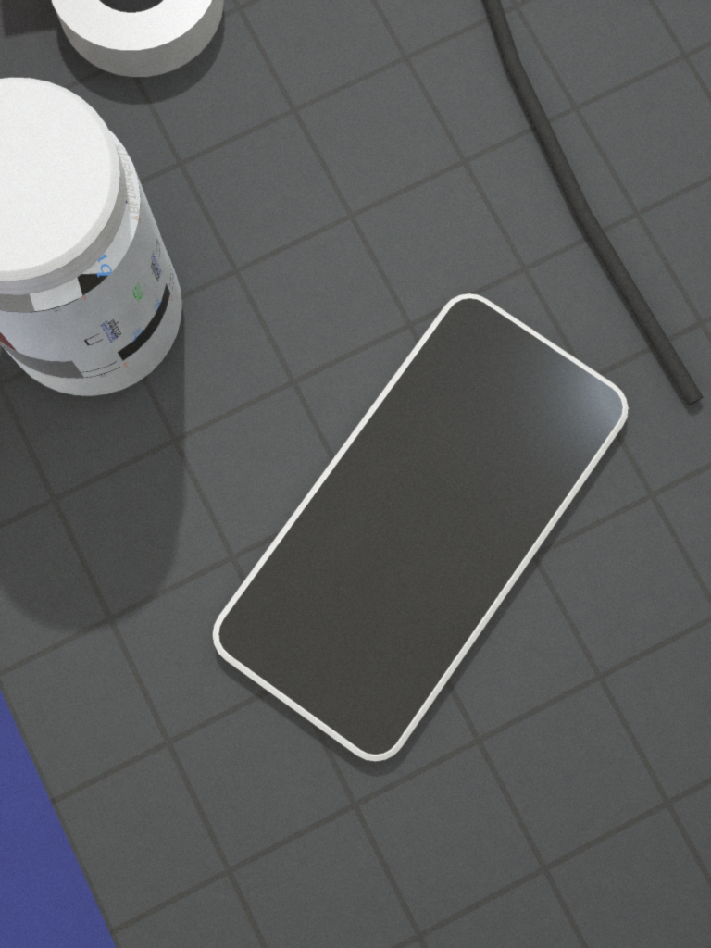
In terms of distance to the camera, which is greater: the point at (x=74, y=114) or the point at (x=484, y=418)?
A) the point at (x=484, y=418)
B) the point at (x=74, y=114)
A
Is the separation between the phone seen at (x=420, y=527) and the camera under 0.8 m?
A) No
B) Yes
B
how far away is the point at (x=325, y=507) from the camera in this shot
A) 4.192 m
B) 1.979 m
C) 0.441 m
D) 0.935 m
C
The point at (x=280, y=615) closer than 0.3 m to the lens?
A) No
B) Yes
A
